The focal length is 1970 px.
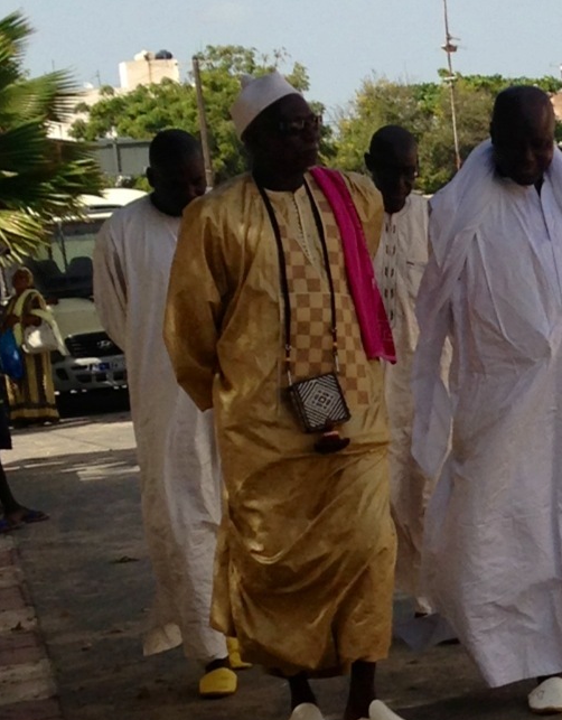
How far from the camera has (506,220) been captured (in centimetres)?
604

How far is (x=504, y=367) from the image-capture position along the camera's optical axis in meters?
6.06

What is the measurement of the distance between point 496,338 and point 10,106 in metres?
14.0

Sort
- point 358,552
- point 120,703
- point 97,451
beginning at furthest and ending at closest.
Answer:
point 97,451 > point 120,703 > point 358,552

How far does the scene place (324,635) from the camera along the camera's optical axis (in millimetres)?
5521

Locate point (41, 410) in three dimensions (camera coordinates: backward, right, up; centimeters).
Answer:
(-2096, -255, -54)

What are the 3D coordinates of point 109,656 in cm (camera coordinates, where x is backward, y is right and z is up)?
(-736, -64, -111)

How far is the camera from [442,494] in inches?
246

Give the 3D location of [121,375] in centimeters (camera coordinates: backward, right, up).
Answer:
(-2278, -185, -18)

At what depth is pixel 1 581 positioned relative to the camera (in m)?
9.37

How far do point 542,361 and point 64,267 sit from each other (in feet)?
62.2

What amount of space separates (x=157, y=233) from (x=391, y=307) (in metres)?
1.03

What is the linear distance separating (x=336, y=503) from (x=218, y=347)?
0.57 m

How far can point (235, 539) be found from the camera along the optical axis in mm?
5652

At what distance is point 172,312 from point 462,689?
1607mm

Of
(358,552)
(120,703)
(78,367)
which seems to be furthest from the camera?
(78,367)

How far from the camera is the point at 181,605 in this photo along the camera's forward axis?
21.7 feet

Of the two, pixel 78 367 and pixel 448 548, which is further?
pixel 78 367

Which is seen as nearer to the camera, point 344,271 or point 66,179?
point 344,271

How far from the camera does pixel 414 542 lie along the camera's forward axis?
7.35 meters

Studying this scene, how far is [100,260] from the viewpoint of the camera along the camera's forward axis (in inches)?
269

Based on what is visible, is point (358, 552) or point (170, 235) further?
point (170, 235)

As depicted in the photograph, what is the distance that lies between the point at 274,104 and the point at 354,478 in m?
1.08
